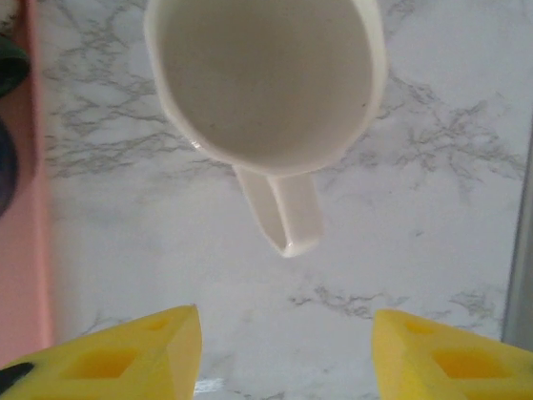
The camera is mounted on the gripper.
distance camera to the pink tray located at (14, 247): 19.5 cm
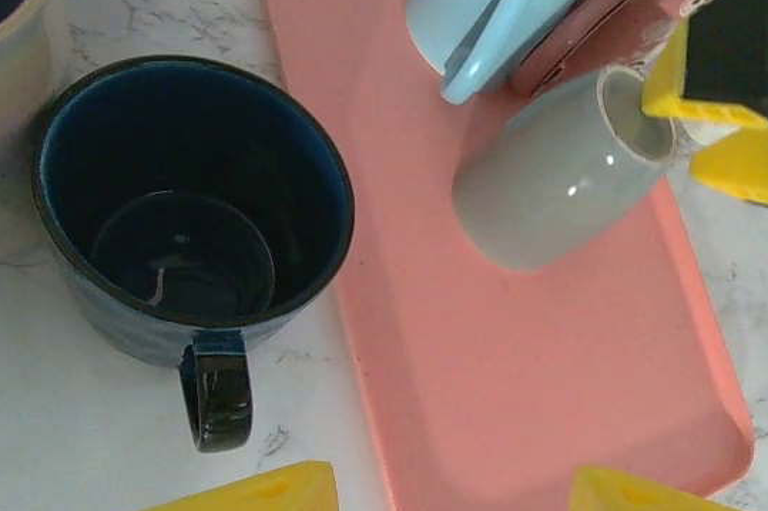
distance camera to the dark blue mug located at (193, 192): 23.6 cm
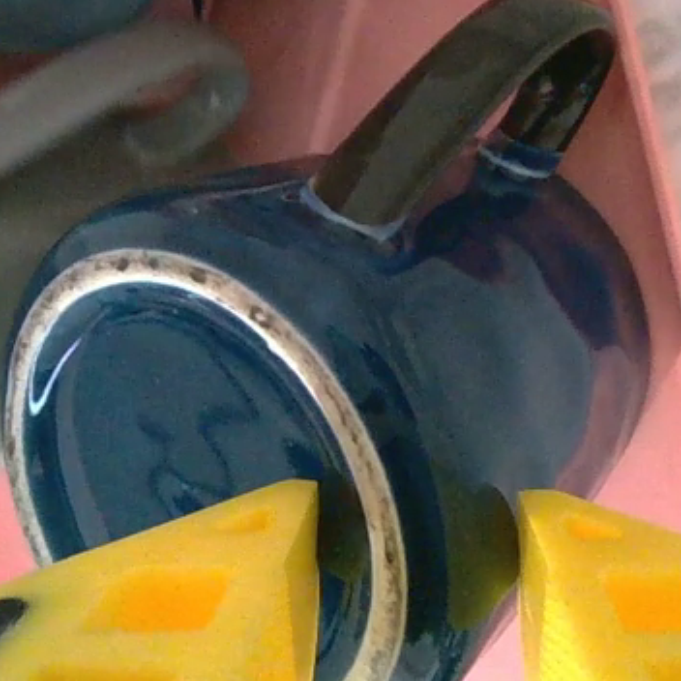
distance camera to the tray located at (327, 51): 17.6 cm
